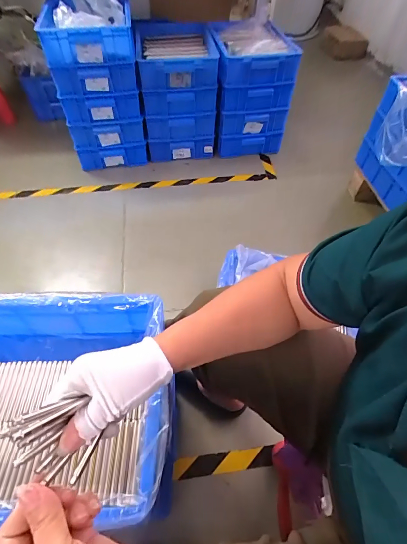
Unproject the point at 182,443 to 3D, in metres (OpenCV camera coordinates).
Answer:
(-0.050, 0.410, 0.760)

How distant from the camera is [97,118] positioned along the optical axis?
1174mm

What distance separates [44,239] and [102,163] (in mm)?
446

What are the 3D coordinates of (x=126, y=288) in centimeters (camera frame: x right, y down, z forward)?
(-26.8, 5.8, 110.2)

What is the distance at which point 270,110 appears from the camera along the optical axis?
1313 mm

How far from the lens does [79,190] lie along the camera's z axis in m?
1.263

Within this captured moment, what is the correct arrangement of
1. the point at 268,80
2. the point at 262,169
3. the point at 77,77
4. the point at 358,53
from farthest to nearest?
the point at 358,53, the point at 262,169, the point at 268,80, the point at 77,77

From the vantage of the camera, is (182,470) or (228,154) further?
(228,154)

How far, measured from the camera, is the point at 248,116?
131.5 centimetres

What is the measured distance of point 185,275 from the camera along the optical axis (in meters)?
1.174

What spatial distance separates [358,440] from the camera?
275mm

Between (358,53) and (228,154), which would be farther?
(358,53)

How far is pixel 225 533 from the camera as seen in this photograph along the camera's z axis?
0.685 m

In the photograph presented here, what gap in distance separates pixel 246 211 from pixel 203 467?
2.938ft

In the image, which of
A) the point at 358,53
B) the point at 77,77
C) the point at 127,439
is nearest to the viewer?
the point at 127,439

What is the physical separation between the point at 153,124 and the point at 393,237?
3.950 feet

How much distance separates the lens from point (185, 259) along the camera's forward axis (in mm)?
1174

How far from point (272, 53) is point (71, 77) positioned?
2.334ft

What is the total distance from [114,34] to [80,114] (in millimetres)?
304

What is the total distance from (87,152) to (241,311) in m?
1.158

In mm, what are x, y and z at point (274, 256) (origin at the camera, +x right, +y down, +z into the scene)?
(216, -46, 966)

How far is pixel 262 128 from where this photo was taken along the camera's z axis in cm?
138.0

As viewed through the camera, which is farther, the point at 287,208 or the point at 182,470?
the point at 287,208
